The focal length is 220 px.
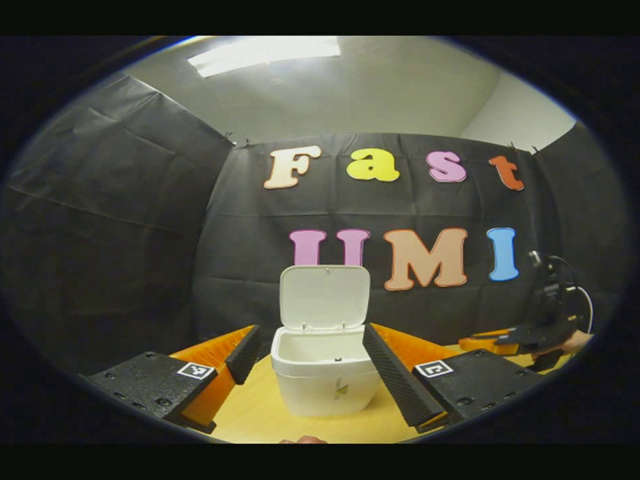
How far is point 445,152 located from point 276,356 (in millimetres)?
1111

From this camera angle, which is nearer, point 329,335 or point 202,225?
point 329,335

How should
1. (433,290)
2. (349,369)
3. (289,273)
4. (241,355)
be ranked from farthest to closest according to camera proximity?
(433,290) > (289,273) > (349,369) > (241,355)

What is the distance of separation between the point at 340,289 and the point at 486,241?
71.0 cm

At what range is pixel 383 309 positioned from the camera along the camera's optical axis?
767 millimetres

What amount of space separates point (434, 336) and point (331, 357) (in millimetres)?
540

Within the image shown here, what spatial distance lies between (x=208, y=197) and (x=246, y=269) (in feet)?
1.659

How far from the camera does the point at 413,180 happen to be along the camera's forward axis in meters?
0.854

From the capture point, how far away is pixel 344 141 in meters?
0.995

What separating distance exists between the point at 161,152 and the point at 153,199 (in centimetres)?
26.2

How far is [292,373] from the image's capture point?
25.2 cm

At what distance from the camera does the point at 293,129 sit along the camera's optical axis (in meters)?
1.570

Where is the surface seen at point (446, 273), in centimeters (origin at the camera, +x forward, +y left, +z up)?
(72.2, -50.4, -14.7)

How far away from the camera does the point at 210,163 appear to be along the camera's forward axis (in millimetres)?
996

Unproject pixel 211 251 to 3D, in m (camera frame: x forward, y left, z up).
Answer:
(0.920, 0.526, -0.060)

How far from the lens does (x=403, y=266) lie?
2.546ft

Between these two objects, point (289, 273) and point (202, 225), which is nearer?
point (289, 273)

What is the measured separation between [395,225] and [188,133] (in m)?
1.140

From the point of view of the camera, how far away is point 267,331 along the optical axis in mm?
792

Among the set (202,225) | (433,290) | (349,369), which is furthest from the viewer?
(202,225)

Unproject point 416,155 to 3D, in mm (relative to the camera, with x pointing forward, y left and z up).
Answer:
(871, -470, 464)

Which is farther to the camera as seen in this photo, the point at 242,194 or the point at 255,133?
the point at 255,133

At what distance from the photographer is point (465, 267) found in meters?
0.700
